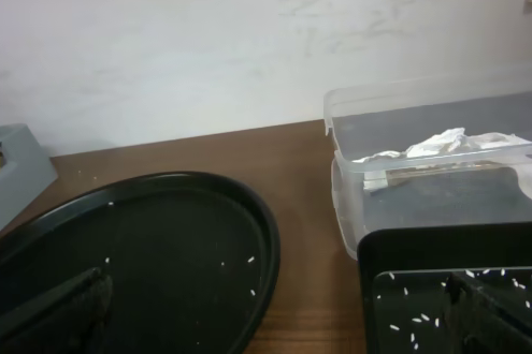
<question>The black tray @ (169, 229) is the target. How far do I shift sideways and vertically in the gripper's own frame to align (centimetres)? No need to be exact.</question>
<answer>13 centimeters to the left, 17 centimeters down.</answer>
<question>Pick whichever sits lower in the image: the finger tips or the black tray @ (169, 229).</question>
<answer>The finger tips.</answer>
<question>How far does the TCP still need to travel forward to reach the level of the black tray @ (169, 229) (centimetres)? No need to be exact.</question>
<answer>27 centimeters.</answer>
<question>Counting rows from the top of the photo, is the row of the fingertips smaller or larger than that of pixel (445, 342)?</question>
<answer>Smaller.</answer>
